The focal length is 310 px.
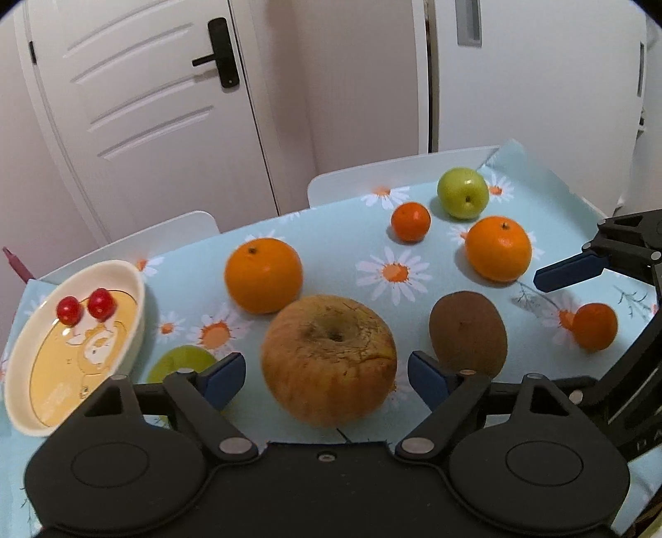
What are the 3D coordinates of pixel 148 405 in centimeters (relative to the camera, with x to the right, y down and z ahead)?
(-5.9, 3.9, 8.4)

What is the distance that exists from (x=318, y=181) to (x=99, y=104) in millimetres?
1075

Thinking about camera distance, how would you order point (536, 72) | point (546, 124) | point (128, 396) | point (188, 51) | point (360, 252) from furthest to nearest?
1. point (188, 51)
2. point (546, 124)
3. point (536, 72)
4. point (360, 252)
5. point (128, 396)

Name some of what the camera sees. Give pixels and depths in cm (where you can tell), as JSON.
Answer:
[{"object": "half-hidden green fruit", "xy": [182, 363]}, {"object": "cream bowl", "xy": [136, 290], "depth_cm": 24.4}, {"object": "big wrinkled brown apple", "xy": [328, 355], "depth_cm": 13.3}, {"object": "daisy tablecloth", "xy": [331, 244], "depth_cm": 29.0}]

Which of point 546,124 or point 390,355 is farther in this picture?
point 546,124

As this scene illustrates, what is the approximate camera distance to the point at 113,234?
1100 mm

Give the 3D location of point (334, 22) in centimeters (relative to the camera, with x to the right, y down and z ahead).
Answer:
(1.5, -55.7, 47.2)

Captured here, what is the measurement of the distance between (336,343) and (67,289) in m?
0.327

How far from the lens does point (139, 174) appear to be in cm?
98.7

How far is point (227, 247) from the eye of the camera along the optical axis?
307 mm

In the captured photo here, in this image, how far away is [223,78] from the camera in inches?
33.31

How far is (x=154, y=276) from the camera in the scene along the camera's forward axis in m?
0.294

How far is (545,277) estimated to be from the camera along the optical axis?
6.89 inches

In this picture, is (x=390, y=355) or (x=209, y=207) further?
(x=209, y=207)

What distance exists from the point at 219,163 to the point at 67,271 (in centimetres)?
92.0

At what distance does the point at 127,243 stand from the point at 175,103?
0.890 m

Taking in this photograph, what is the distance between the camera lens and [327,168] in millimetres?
1021

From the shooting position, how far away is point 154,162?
0.979 m
